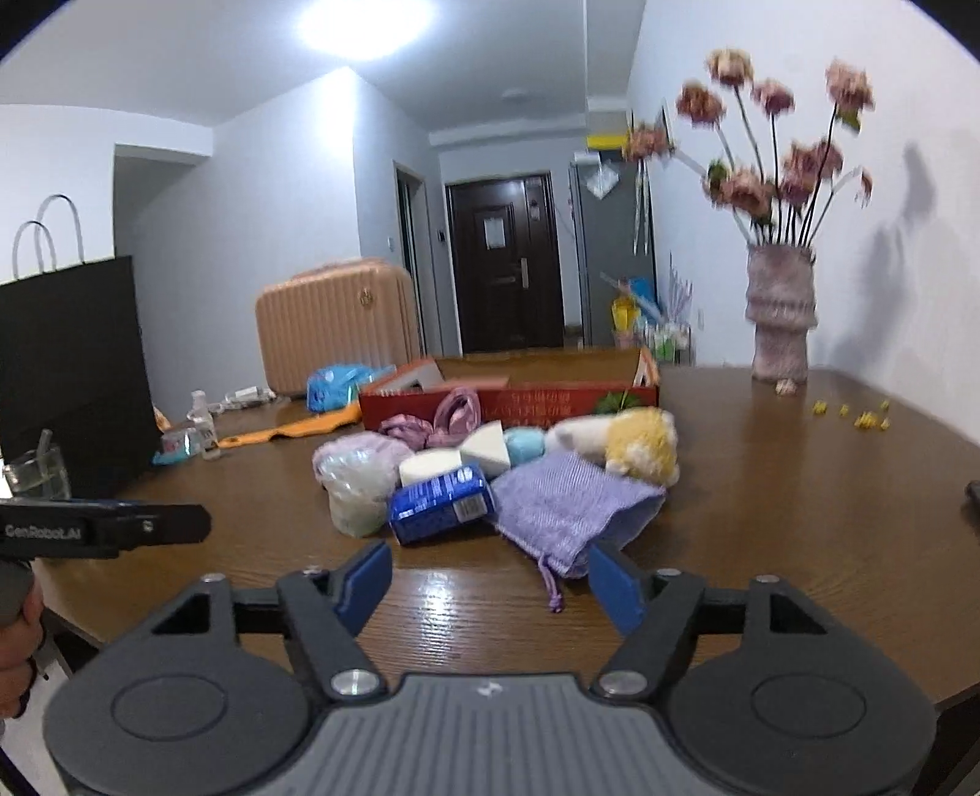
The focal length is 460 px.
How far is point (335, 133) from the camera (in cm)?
251.1
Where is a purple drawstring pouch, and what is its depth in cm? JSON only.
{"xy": [559, 504], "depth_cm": 28.9}
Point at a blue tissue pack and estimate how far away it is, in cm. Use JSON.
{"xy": [433, 507], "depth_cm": 31.5}
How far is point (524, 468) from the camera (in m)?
0.344
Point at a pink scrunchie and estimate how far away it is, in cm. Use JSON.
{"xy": [457, 416], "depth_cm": 43.5}
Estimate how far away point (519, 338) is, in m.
5.024
